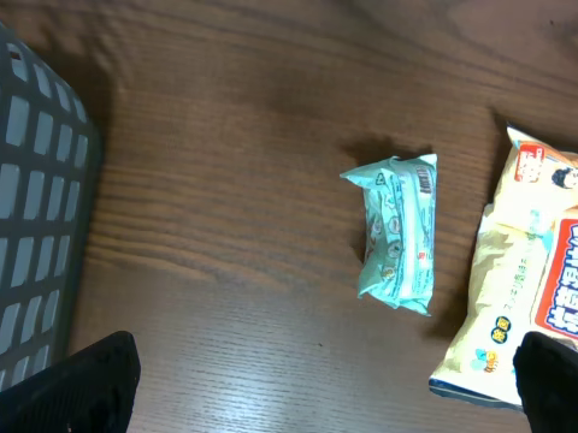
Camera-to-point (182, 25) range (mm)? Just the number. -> 332
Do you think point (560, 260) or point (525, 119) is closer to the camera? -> point (560, 260)
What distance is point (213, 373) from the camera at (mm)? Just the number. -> 313
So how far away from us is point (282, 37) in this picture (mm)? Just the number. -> 329
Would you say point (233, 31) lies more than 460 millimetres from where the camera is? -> nope
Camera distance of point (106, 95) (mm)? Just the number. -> 330
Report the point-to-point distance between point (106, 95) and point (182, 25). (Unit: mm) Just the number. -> 85
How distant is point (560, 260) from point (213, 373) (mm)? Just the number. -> 274
